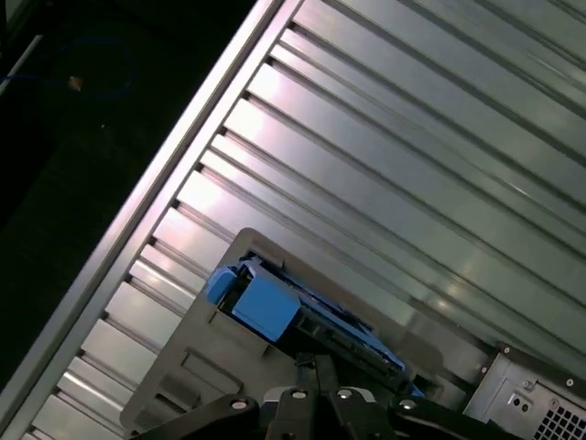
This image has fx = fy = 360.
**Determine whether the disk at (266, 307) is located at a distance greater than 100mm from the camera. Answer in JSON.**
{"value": true}

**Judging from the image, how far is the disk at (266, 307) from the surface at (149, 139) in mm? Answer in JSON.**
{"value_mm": 1110}

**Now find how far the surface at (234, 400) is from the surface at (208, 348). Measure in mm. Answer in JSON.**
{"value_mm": 228}

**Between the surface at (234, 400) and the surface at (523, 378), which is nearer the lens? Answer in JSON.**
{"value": "surface at (234, 400)"}

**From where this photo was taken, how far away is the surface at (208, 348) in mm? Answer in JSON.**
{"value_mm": 317}

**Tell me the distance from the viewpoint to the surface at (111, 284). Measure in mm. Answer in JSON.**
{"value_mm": 325}

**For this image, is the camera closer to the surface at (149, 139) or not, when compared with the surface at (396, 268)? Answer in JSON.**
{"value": false}

